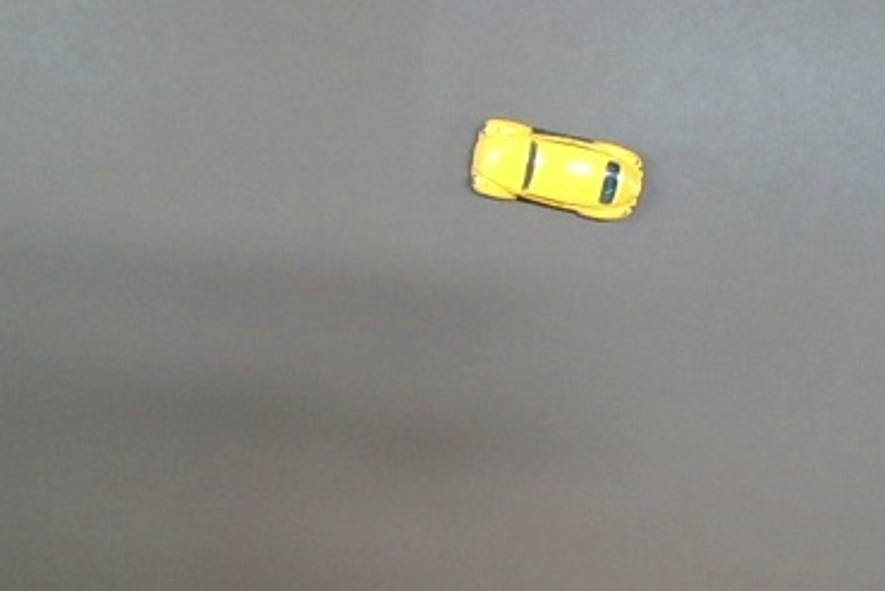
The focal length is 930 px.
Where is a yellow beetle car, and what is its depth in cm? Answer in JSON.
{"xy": [560, 166], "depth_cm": 54.3}
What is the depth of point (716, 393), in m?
0.61
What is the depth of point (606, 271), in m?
0.60
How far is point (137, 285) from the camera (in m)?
0.61
